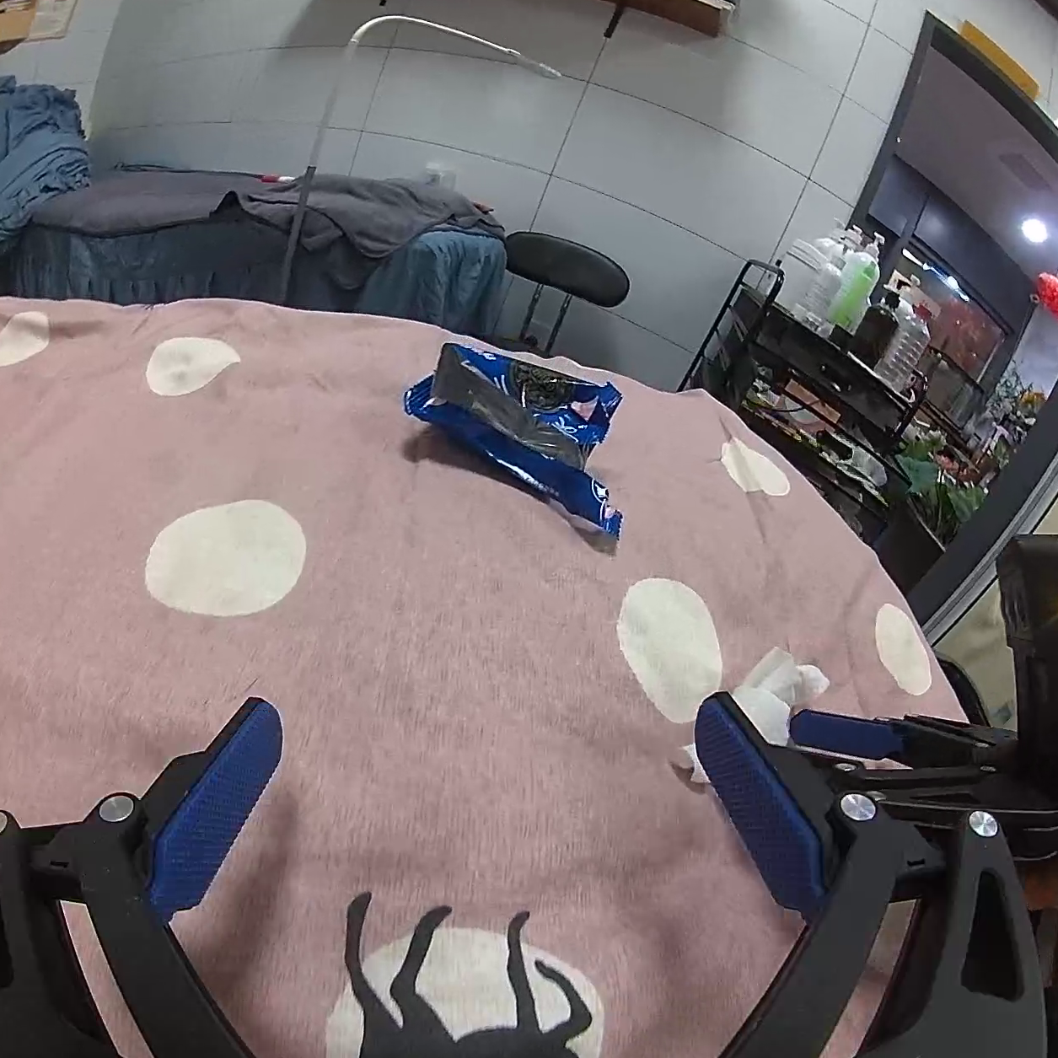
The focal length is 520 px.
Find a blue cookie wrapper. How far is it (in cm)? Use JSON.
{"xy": [536, 419], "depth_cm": 23.8}
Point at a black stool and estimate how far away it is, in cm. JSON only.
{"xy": [569, 266], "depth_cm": 108.9}
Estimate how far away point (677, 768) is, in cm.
18.3
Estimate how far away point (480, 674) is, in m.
0.178
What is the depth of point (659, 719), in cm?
19.6
